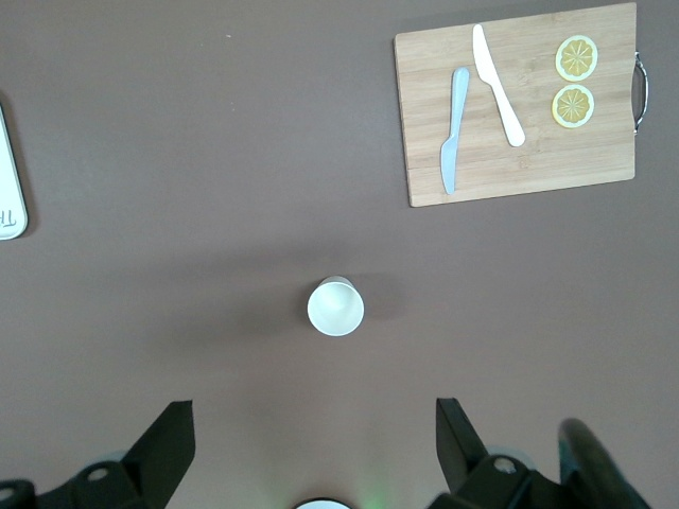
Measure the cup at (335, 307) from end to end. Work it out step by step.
True size ≈ 7.7 cm
Edges: (316, 288), (356, 328)
Apparent size = √((356 − 316)² + (328 − 288)²) = 57 px
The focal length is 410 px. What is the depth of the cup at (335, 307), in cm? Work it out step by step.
Distance = focal length × true size ÷ apparent size = 410 × 7.7 ÷ 57 = 55.4 cm
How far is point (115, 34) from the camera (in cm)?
56.9
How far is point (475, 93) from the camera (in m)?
0.575
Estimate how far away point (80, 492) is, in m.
0.097
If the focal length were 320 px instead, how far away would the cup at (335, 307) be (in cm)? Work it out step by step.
Distance = focal length × true size ÷ apparent size = 320 × 7.7 ÷ 57 = 43.2 cm
